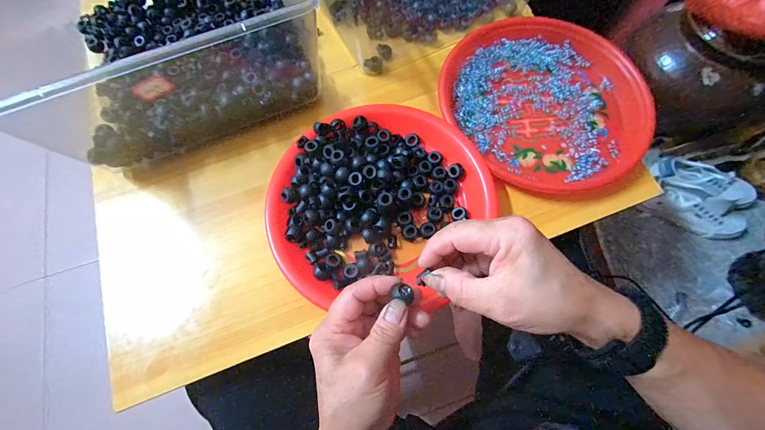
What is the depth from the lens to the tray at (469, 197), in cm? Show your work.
Edges: (264, 207), (499, 207)
True size across the line of sight ≈ 24.6 cm
Size in the image = 499 − 264 = 235 px
Focal length ≈ 330 px
Depth = focal length × true size / size in the image = 330 × 24.6 / 235 = 34.5 cm
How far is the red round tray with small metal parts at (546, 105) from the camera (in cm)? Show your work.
Edges: (439, 105), (655, 105)
True size across the line of sight ≈ 25.9 cm
Size in the image = 655 − 439 = 216 px
Depth = focal length × true size / size in the image = 330 × 25.9 / 216 = 39.6 cm
